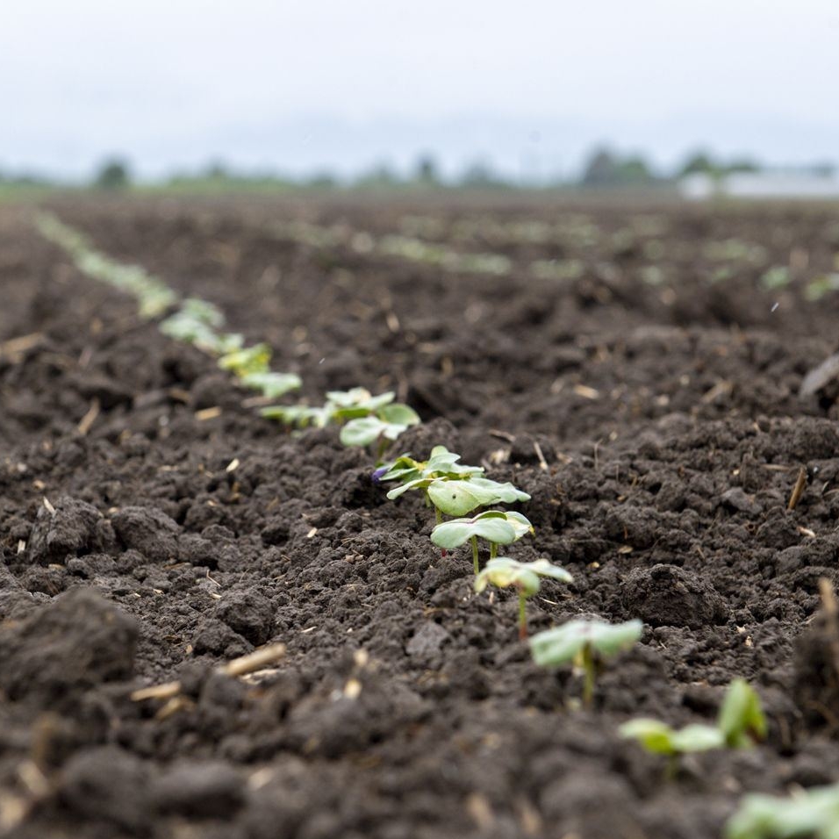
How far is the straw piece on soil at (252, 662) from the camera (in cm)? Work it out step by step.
Endpoints: (220, 673), (286, 646)
Physical span ≈ 15.9 cm
Span in the image = √((286 − 220)² + (673 − 646)²) = 71 px
Focal length ≈ 1070 px
Distance = focal length × physical span / span in the image = 1070 × 15.9 / 71 = 239.6 cm
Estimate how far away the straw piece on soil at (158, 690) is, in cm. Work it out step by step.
Endpoints: (130, 697), (181, 687)
Physical span ≈ 11.2 cm
Span in the image = √((181 − 130)² + (697 − 687)²) = 52 px
Distance = focal length × physical span / span in the image = 1070 × 11.2 / 52 = 230.5 cm
